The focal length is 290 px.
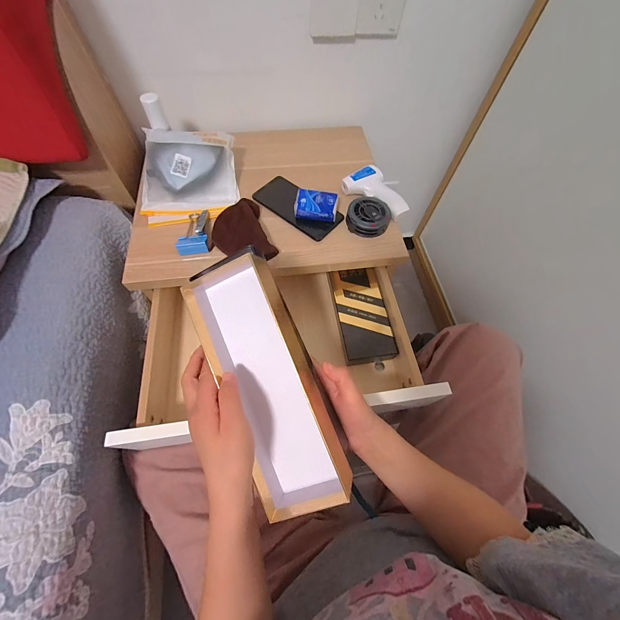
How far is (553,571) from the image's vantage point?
0.222m

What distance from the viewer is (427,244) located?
1.021m

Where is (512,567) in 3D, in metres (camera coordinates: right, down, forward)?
(0.175, 0.223, 0.248)

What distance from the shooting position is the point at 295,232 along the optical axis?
1.776ft

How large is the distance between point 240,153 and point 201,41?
19.8cm

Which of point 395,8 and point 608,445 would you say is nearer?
point 395,8

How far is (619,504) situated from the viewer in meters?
0.573

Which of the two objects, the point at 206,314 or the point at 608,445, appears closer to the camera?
the point at 206,314

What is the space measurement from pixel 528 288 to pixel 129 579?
948 millimetres

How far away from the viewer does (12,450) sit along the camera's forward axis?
1.141ft

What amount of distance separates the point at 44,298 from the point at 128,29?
0.502m

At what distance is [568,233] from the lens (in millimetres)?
545

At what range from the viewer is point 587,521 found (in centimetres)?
61.7

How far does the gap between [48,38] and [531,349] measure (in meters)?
1.090

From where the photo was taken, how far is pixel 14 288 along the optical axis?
1.411 ft

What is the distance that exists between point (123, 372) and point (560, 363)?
0.914 meters

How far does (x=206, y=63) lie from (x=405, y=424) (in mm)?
817

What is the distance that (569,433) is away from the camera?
650 millimetres

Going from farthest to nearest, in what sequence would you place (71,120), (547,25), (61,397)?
(547,25) → (71,120) → (61,397)

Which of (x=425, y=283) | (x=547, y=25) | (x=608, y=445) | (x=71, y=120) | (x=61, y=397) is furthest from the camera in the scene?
(x=425, y=283)

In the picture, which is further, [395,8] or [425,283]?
[425,283]

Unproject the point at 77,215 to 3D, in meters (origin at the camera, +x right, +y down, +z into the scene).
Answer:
(-0.406, -0.165, 0.499)

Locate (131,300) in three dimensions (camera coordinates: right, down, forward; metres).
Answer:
(-0.333, -0.019, 0.536)
